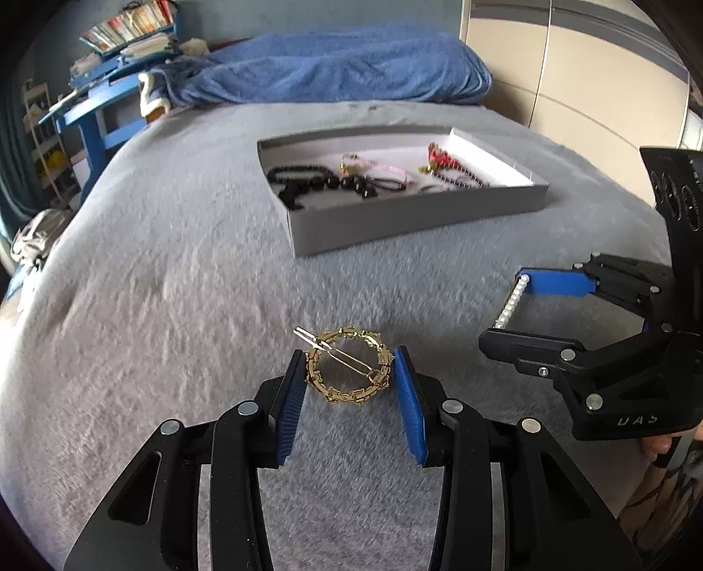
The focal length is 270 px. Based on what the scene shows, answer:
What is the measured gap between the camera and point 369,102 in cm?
69.7

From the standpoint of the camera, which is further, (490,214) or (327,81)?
(327,81)

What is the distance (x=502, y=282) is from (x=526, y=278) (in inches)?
0.80

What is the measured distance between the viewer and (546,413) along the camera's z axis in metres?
0.105

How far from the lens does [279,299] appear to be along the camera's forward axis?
0.515 feet

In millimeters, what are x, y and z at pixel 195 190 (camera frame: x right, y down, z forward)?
(-179, -114, 257)

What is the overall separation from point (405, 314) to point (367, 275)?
0.037 meters

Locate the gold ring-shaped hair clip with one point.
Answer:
(349,371)

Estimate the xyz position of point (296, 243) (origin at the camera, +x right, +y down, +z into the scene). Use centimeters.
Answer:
(-3.5, -3.0, 17.0)

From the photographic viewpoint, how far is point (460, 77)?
2.443 feet

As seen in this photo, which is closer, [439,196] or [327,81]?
[439,196]

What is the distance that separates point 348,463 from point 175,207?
0.277m

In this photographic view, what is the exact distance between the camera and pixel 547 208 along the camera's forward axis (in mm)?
268

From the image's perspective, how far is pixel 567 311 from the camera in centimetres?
15.4

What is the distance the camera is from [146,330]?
0.133 m

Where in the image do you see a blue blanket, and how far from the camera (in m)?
(342, 66), 0.733 m

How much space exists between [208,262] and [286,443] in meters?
0.151

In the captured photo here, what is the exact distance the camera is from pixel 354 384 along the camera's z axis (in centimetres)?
12.2

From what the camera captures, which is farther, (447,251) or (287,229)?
(447,251)
